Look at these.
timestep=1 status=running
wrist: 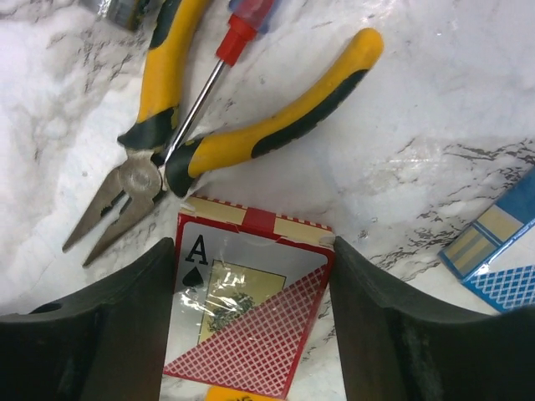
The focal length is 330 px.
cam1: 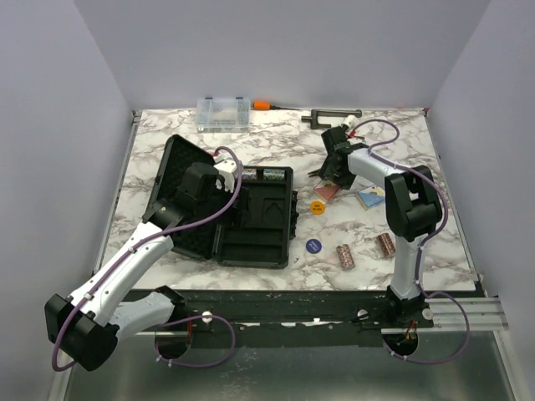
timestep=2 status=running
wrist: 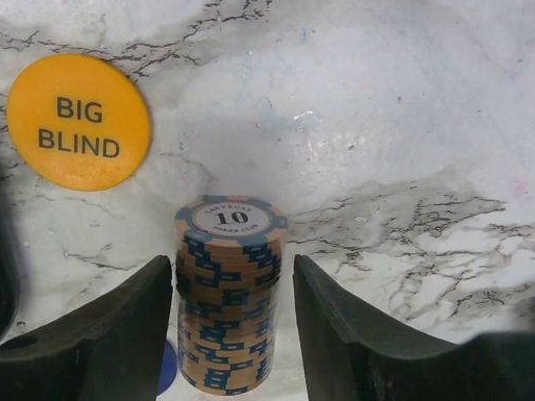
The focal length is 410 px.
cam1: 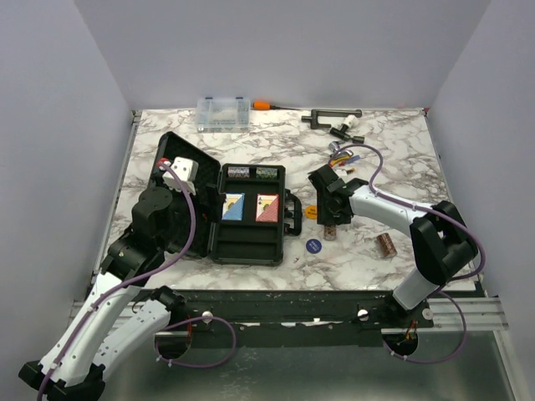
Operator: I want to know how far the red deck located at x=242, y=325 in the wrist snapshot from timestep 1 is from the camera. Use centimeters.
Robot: Measured from the camera, the red deck located at x=242, y=325 in the wrist snapshot from timestep 1 is 14.0 centimetres away.
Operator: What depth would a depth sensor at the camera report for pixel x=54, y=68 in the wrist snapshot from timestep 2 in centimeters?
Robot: The estimated depth of pixel x=54, y=68 in the wrist snapshot from timestep 2 from the camera is 13.3 centimetres.
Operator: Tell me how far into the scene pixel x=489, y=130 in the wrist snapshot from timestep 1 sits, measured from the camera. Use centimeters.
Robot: The distance from the camera to pixel x=489, y=130 in the wrist snapshot from timestep 1 is 12.9 centimetres.
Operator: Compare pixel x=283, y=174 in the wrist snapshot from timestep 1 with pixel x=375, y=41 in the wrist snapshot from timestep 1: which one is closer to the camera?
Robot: Of pixel x=283, y=174 in the wrist snapshot from timestep 1 and pixel x=375, y=41 in the wrist snapshot from timestep 1, nearest the camera position is pixel x=375, y=41 in the wrist snapshot from timestep 1.
